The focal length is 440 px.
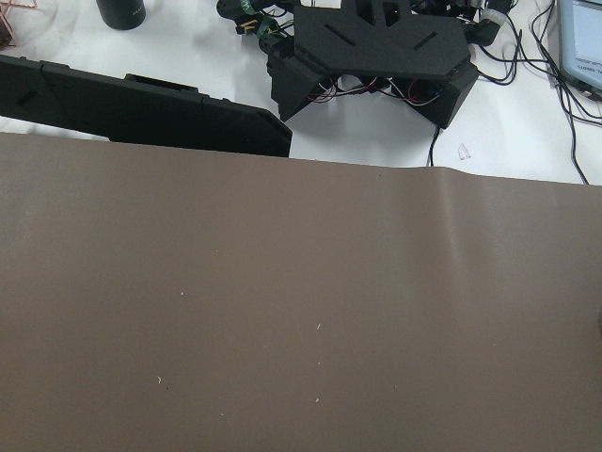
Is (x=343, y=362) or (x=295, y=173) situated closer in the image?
(x=343, y=362)

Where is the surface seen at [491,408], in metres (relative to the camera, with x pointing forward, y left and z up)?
(0.445, -0.193, -0.183)

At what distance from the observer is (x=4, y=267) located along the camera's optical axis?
44.7cm

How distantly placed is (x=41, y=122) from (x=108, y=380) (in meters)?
0.363

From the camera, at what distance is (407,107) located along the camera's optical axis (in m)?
0.716

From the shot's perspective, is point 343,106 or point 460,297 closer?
point 460,297

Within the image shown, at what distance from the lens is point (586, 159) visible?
71.8cm

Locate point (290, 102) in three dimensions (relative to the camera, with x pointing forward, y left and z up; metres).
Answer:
(0.628, 0.016, 0.181)

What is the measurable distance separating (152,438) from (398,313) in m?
0.271

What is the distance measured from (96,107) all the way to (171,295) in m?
0.256

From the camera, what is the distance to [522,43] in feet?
2.647

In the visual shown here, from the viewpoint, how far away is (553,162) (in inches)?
27.86

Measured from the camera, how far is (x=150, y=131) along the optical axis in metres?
0.553

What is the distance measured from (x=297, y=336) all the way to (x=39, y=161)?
0.351m

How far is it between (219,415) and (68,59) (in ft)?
1.921

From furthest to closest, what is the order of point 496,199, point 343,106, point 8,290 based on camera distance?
point 343,106 > point 496,199 > point 8,290

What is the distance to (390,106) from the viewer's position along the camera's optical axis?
71.2 cm

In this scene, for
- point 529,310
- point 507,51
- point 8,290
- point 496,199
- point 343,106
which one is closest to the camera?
point 8,290

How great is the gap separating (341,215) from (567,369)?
0.295m

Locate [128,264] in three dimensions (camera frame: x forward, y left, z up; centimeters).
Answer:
(46.2, 18.3, -3.8)

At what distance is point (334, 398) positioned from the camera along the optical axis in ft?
1.417

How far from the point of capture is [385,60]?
1.899 feet
